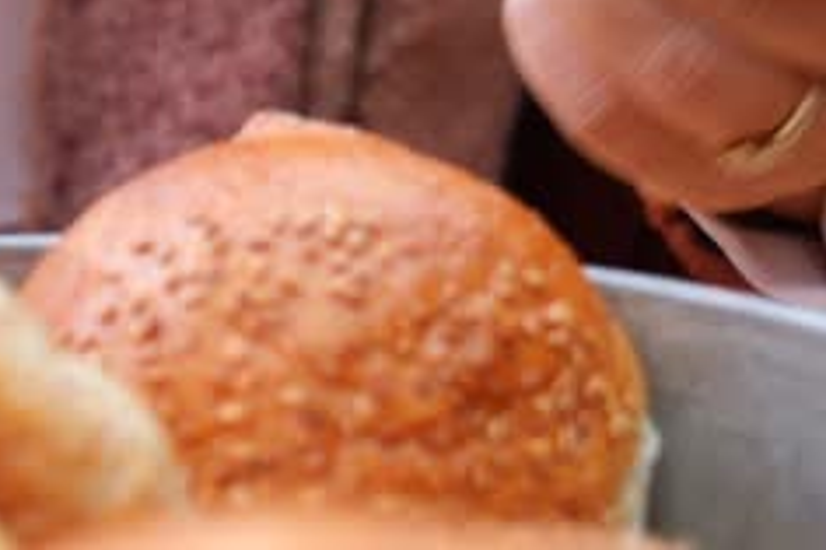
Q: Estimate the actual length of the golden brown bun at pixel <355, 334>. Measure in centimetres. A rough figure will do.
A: Measured along its longest side, the golden brown bun at pixel <355, 334> is about 8 cm.
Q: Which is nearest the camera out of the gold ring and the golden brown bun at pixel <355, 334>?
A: Of the gold ring and the golden brown bun at pixel <355, 334>, the camera is closer to the golden brown bun.
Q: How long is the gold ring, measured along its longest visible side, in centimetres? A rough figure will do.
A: In the real world, the longest dimension of the gold ring is about 2 cm.
